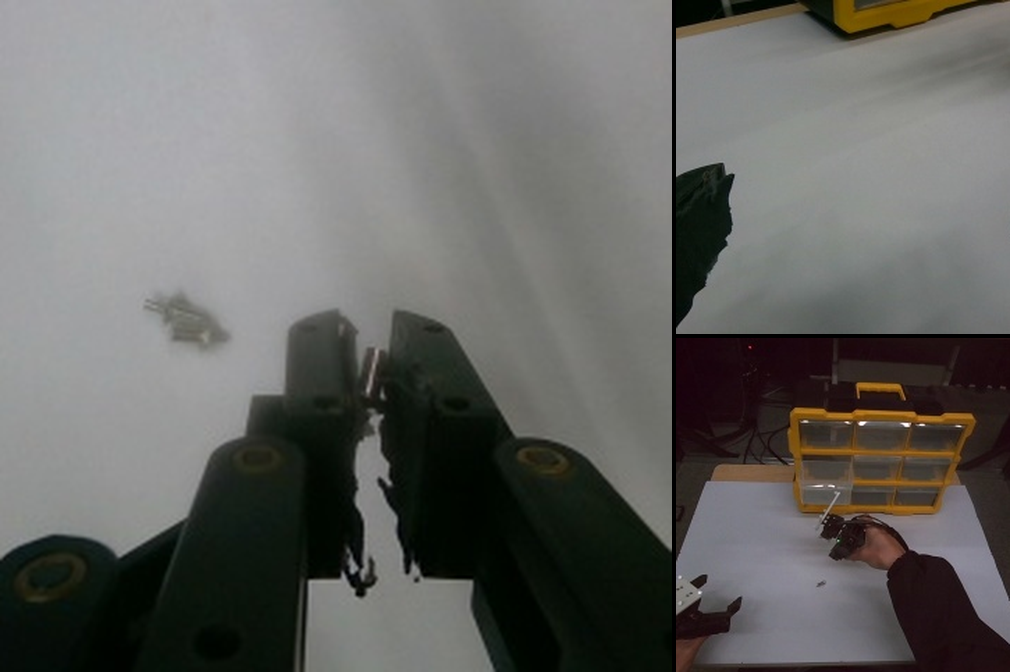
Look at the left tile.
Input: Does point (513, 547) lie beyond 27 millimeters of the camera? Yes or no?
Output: Yes
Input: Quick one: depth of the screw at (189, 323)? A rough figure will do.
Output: 184 millimeters
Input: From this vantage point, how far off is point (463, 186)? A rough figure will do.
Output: 189 millimeters
